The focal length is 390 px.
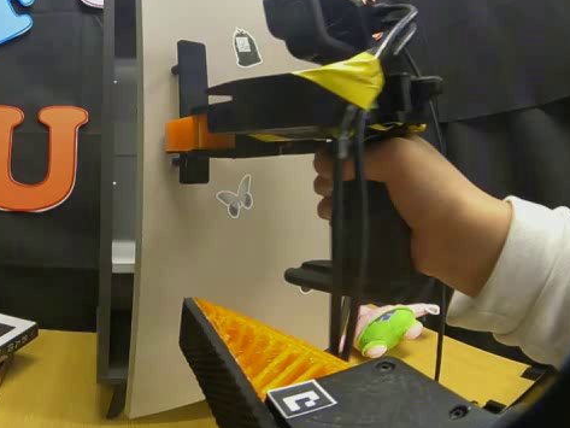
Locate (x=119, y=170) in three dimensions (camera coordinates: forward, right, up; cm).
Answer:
(42.9, -19.8, 5.8)

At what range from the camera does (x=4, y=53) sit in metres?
0.656

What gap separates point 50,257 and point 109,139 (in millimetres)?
505

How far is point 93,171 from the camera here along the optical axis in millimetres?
763

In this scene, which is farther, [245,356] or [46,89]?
[46,89]

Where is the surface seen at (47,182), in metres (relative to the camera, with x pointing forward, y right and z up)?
(0.722, -0.513, 0.067)

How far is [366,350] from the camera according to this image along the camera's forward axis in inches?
29.27

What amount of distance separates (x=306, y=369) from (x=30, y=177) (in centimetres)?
82.5

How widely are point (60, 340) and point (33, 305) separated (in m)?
0.123

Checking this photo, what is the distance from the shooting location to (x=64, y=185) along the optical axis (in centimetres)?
73.8

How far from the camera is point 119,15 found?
39.7 cm

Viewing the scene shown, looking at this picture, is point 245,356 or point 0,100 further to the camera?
point 0,100

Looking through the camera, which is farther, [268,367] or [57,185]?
[57,185]

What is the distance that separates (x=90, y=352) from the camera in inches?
28.00

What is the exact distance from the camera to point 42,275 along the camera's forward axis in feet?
2.433

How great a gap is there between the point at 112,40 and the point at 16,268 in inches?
25.56

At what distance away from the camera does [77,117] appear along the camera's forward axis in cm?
74.1
